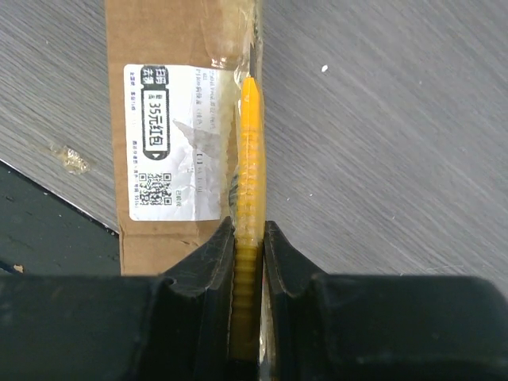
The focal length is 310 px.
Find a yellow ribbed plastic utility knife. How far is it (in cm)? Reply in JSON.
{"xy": [251, 202], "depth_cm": 11.1}
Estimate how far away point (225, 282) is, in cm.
8.5
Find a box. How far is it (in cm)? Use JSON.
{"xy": [178, 57], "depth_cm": 14.5}
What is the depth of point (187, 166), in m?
0.151
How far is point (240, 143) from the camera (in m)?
0.117
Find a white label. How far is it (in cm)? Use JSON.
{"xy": [171, 101], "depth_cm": 14.7}
